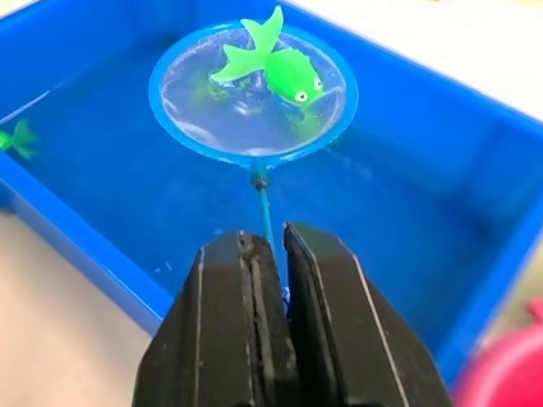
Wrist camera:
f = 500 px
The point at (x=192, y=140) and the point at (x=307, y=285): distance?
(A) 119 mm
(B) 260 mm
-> A
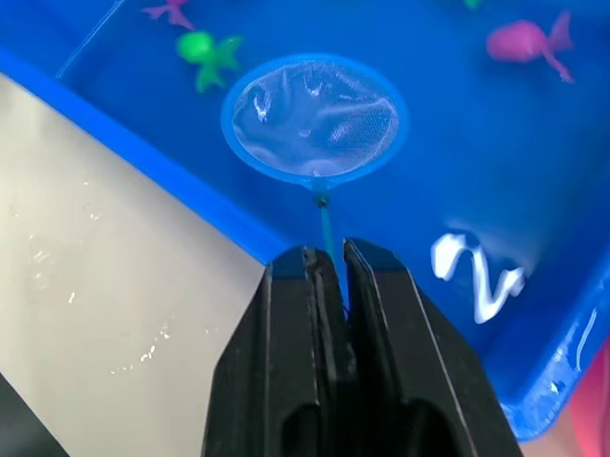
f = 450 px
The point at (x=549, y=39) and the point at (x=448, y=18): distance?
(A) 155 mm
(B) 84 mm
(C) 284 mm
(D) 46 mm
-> D
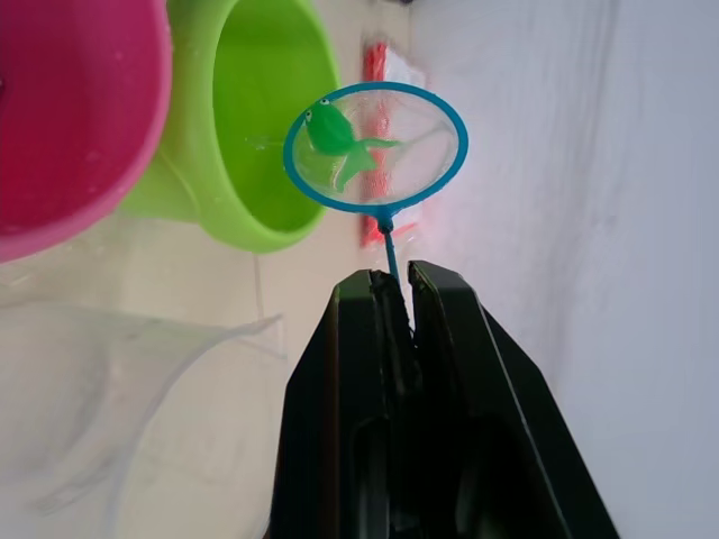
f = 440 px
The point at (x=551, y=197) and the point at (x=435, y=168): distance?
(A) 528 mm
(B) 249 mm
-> A
